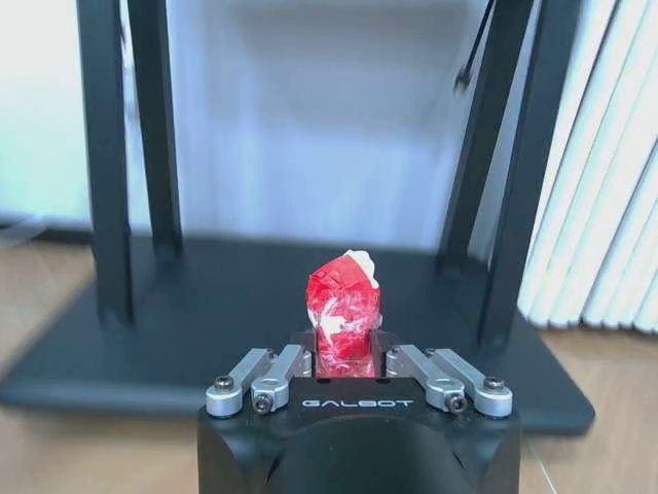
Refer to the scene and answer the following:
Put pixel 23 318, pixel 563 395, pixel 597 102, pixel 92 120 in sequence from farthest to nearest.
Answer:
pixel 23 318 > pixel 597 102 > pixel 563 395 > pixel 92 120

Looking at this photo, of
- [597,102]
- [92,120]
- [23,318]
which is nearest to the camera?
[92,120]

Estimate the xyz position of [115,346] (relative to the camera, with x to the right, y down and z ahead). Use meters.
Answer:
(-0.255, 0.119, 0.491)

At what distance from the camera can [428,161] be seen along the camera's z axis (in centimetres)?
77.9

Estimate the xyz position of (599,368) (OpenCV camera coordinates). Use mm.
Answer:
(483, 209, 700)

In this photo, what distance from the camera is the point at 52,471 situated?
45.9 cm

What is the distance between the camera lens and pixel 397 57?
2.311 feet

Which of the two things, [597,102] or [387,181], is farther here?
[387,181]

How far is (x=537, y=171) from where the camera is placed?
48.9 cm

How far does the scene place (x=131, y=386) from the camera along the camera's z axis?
0.440 metres

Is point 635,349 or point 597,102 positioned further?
point 635,349

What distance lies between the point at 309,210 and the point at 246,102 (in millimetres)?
237

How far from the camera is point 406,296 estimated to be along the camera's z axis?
685 mm

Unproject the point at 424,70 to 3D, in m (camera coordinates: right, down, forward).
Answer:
(0.177, -0.318, 0.712)

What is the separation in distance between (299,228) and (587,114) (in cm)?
52.9

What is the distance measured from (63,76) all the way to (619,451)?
1.071 metres

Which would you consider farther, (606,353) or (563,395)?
(606,353)

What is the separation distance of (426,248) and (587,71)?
1.330 ft

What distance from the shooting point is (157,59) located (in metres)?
0.588

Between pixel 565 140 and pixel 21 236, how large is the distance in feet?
3.491

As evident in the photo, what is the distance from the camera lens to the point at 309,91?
73.1cm

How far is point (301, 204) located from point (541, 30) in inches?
19.29

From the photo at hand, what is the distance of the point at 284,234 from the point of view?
0.840 meters
